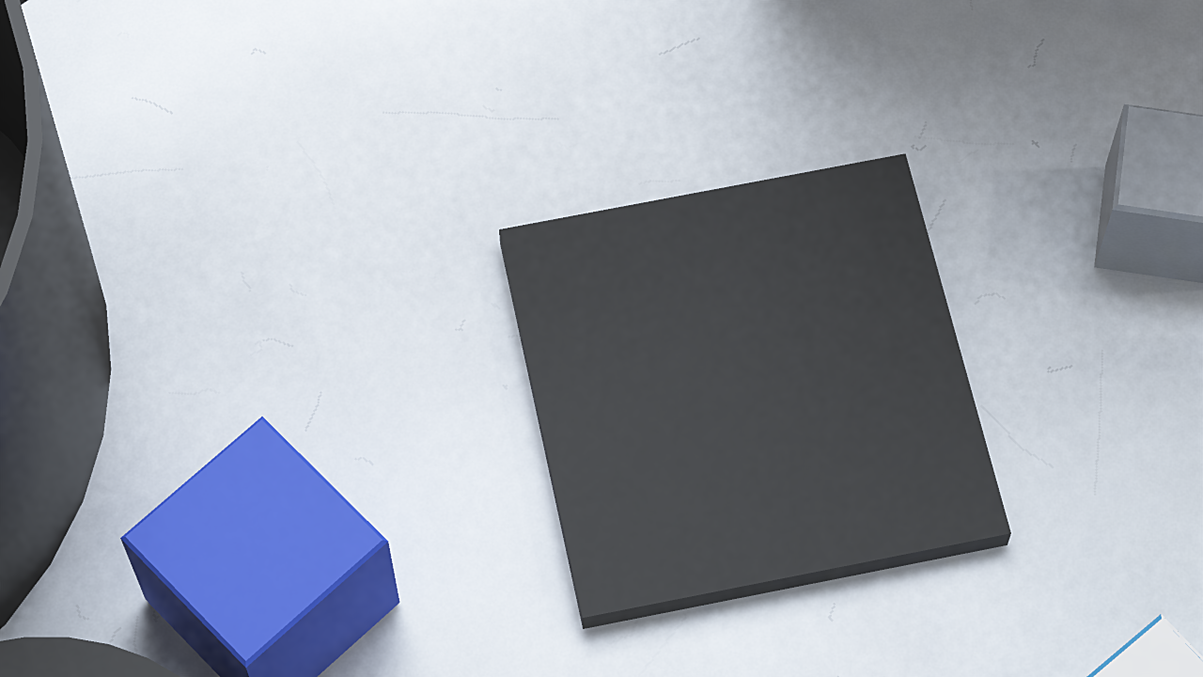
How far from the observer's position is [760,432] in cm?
72.5

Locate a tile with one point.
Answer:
[749, 390]

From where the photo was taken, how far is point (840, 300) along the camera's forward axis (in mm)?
738

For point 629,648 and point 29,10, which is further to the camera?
point 29,10

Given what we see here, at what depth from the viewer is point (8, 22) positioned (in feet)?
2.170

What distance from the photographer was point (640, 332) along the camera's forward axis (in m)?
0.735

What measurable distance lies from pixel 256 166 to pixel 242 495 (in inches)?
4.34

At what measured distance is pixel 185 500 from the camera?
0.682 m

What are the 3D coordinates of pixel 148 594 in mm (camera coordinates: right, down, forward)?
(-102, 58, 707)

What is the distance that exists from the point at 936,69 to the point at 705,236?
7.7 cm

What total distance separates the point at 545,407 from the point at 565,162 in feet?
0.226

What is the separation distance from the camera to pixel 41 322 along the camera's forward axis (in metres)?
0.654

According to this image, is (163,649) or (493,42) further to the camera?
(493,42)

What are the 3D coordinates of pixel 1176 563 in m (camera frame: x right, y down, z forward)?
(0.132, 0.052, 0.719)

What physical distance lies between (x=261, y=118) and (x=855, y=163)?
0.478ft

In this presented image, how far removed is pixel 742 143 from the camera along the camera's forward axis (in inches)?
30.10

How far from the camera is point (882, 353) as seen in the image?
28.84 inches
